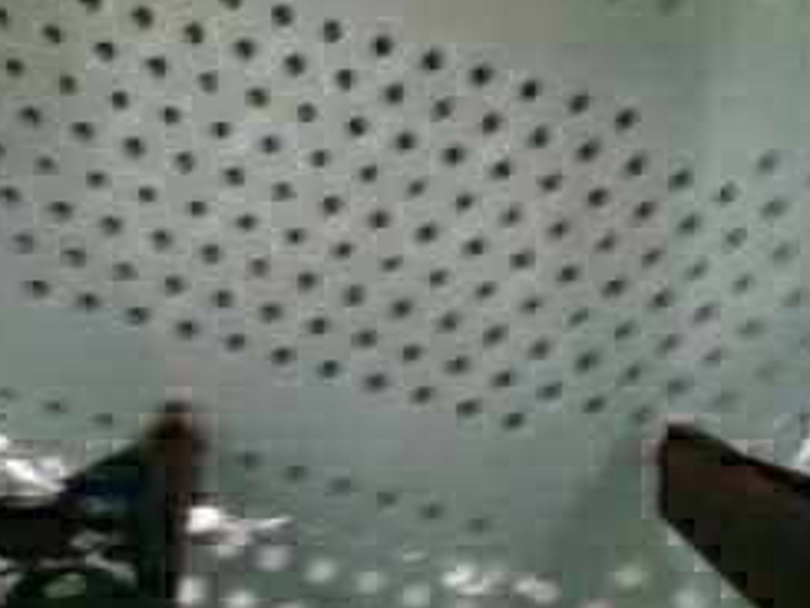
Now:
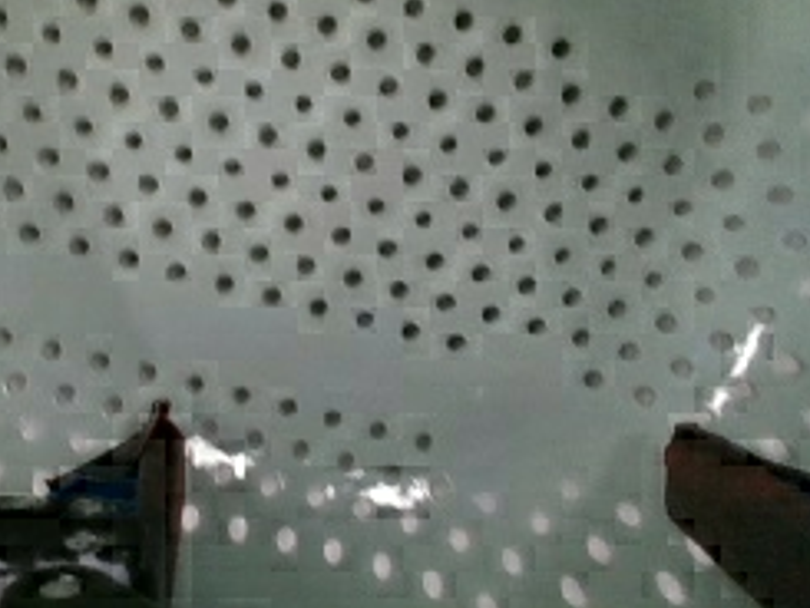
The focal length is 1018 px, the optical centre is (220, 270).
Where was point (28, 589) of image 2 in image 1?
on the gripper
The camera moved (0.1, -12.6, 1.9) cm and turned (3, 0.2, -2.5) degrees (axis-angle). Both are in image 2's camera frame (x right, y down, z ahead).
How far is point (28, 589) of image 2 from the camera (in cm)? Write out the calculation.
In image 1: it moves with the camera, so can't triangulate
Depth by eye ≈ 10.3 cm
